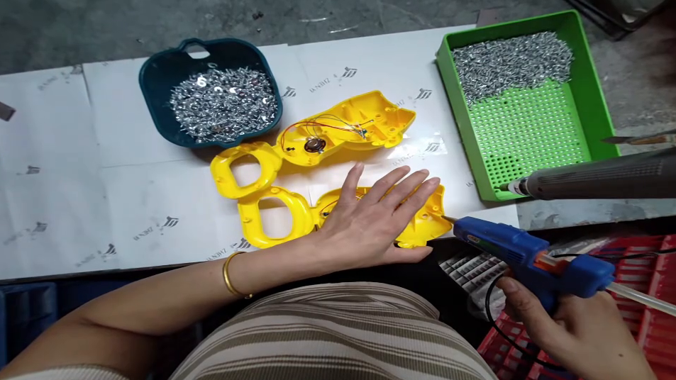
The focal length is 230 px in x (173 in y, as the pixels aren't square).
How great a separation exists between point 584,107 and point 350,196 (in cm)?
30.1

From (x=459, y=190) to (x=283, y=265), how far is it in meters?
0.229

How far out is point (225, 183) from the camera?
0.268 metres

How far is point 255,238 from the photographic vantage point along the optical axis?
0.857 feet

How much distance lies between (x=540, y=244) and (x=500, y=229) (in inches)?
1.17

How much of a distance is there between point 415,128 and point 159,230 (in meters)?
0.364

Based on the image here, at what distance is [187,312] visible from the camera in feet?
0.675

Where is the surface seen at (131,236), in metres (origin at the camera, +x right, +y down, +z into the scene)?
(-0.261, 0.081, 0.323)

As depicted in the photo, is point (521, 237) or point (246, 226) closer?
point (521, 237)

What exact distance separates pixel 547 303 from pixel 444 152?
221 millimetres

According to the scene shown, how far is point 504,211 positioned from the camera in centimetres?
25.9

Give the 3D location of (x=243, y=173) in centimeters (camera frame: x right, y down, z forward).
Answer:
(-11.5, -2.6, 30.8)

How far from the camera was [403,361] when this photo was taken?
0.466ft

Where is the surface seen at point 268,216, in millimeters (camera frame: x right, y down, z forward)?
(-86, 45, 297)

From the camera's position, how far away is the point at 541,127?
0.832 feet

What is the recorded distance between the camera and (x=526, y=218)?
0.256 meters

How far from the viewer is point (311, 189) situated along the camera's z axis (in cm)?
29.4

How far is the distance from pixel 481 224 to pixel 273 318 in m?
0.201

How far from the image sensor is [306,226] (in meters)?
0.260
